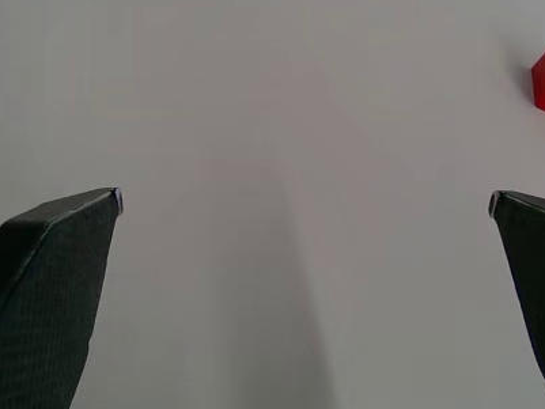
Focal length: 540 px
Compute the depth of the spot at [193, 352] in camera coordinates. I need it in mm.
131 mm

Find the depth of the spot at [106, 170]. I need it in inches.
6.0 in

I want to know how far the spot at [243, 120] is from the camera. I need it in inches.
7.1 in

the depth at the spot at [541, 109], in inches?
9.5 in

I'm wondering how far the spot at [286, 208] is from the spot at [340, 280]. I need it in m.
0.027 m

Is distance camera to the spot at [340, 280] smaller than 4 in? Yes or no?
no

